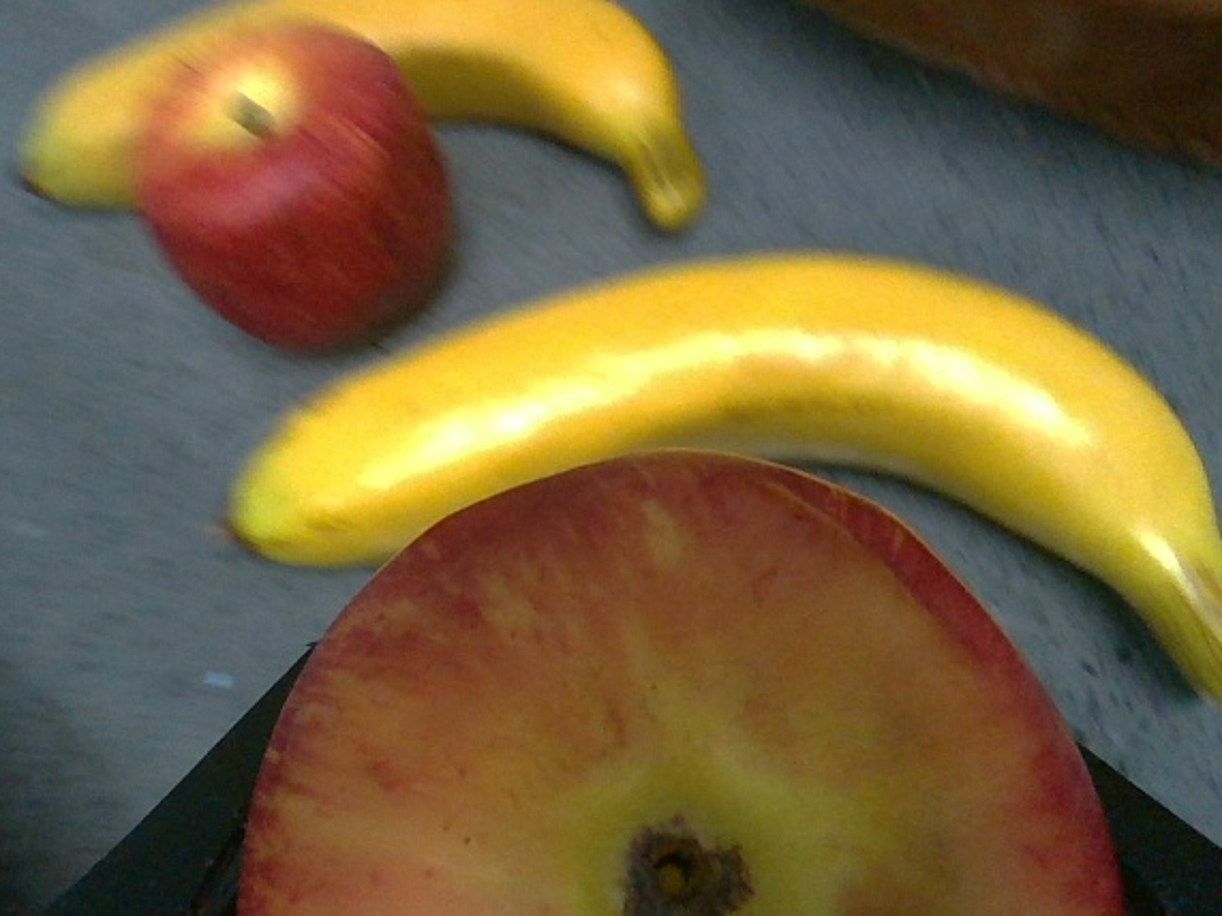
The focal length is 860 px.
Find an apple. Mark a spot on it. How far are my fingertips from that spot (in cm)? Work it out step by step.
Where the fingertips would meet: pixel (611, 650), depth ~ 10.2 cm
Apple: pixel (668, 709), depth ~ 6.1 cm
Ahead = object depth - fingertip depth = 6.1 - 10.2 = -4.1 cm
Right of the fingertips ~ 0.1 cm
Down from the fingertips ~ -0.4 cm
Total distance = sqrt(ahead**2 + right**2 + down**2) = sqrt((-4.1)**2 + 0.1**2 + (-0.4)**2) = 4.1 cm
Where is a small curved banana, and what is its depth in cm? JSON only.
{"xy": [919, 373], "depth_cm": 15.9}
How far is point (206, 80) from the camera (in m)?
0.179
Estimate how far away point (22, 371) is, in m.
0.233
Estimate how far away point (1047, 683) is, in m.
0.162
